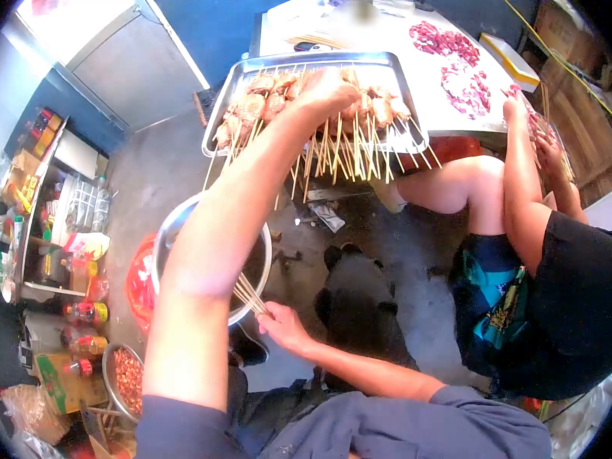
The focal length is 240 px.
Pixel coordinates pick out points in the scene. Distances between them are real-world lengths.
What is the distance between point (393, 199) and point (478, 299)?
0.427 m

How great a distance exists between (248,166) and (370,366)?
35.7cm

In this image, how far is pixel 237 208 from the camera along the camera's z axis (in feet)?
0.628

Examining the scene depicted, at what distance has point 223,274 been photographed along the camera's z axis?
19.0 cm

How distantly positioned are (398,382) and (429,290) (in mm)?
541

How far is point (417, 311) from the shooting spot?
0.775m

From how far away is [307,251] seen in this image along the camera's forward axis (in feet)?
2.885

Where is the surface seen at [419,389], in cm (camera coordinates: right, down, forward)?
(18.9, 25.8, 28.5)

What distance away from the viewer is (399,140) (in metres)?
0.369

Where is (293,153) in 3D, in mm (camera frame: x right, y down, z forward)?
(-13, -79, 233)

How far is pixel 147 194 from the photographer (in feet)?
3.440

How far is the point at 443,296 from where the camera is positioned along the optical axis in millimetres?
720

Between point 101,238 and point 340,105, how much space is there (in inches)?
55.66

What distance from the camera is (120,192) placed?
111.5 cm

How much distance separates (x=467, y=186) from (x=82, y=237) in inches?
63.28

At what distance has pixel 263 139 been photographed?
210mm

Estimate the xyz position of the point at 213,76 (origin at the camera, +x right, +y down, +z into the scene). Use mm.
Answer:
(-537, -920, 1099)
